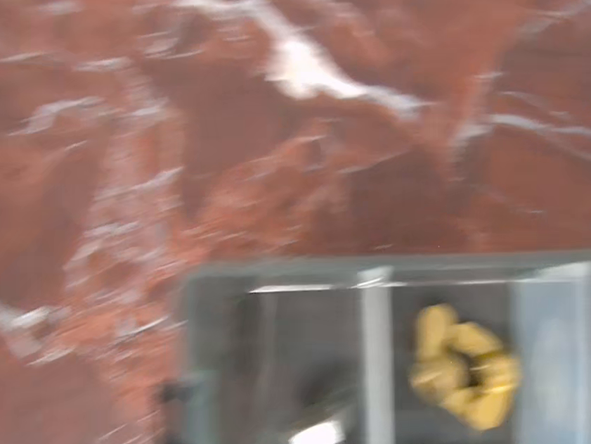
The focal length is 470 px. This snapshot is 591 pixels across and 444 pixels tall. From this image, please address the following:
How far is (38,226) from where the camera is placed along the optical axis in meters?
0.218

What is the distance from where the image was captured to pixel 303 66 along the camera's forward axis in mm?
217

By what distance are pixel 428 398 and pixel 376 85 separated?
128 millimetres

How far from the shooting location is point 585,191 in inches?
7.89

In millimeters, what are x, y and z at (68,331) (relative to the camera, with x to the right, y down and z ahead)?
(-100, 46, 212)

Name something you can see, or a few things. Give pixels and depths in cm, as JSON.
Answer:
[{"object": "brass wing nut", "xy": [462, 373], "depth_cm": 18.6}]

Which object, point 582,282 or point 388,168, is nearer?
point 582,282

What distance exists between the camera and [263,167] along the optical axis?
21.3 cm

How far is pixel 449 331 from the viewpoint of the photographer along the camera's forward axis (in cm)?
19.1

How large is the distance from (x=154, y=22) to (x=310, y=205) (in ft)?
0.332

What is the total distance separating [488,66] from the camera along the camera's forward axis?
0.210m

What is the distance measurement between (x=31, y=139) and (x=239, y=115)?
93 millimetres

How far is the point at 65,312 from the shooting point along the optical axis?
213 mm

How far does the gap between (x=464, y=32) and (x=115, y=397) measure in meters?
0.212

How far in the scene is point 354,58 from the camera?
0.215 meters

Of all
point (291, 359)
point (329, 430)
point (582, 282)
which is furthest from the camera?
point (291, 359)

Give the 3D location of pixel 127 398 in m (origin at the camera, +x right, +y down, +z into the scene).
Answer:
(-0.074, 0.074, 0.206)

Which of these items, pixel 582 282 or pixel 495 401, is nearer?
pixel 582 282
